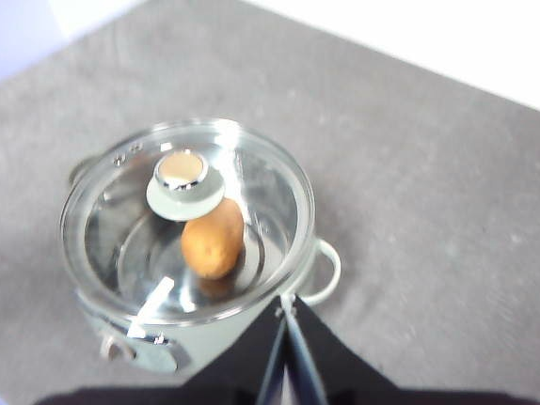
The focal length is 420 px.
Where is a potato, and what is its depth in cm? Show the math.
Pixel: (211, 237)
Opposite edges: (185, 261), (242, 225)
Size in pixels = √((242 − 185)² + (261 − 225)²) = 67 px
Physical size ≈ 7.0 cm
Depth = focal length × physical size / size in pixels = 420 × 7.0 / 67 = 43.9 cm
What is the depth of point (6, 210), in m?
0.576
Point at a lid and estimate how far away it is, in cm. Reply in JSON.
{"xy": [132, 274], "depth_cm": 47.1}
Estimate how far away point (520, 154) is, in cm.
63.8
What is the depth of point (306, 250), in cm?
38.7
